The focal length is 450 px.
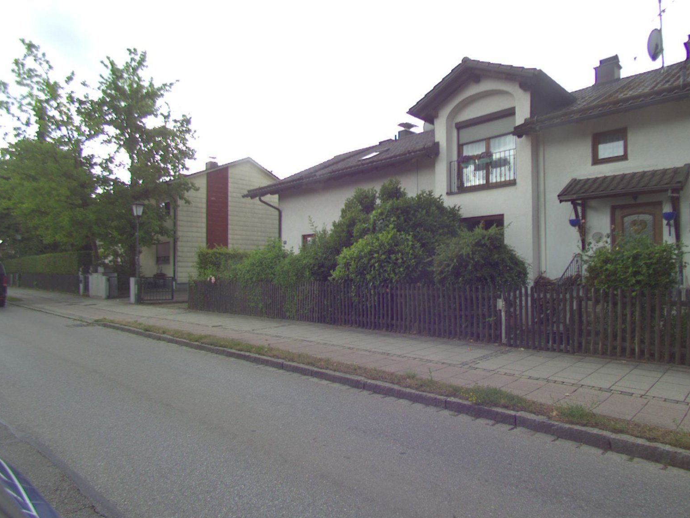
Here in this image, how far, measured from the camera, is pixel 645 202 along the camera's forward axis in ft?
32.3

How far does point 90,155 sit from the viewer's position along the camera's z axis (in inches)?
926

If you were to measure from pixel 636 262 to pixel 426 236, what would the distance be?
202 inches

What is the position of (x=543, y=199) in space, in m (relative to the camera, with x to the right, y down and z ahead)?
(5.19, -1.51, 11.41)

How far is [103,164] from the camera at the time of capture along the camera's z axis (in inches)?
1052

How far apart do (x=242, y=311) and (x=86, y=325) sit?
14.0ft

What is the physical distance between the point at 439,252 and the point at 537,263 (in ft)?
12.6

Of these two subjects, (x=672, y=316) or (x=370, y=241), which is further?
(x=370, y=241)

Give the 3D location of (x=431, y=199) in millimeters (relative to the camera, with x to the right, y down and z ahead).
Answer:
(2300, -1523, 11728)

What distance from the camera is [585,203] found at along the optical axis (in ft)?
34.9

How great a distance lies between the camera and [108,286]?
2216 cm

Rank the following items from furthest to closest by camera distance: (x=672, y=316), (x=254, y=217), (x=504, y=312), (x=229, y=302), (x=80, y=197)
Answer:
1. (x=254, y=217)
2. (x=80, y=197)
3. (x=229, y=302)
4. (x=504, y=312)
5. (x=672, y=316)

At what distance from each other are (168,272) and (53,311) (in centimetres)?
1072

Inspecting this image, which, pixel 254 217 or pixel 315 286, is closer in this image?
pixel 315 286

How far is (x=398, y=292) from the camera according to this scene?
9.21 metres

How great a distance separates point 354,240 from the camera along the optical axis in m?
11.2

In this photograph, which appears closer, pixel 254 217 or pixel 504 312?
pixel 504 312

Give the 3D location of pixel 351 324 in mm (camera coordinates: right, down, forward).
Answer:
(177, 1569, 10986)

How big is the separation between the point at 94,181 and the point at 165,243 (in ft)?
18.6

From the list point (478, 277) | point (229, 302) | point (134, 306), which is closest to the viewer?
point (478, 277)

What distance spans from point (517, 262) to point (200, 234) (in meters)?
23.4

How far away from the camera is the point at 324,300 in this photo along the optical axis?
10987 millimetres

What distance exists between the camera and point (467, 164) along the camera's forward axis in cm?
1271
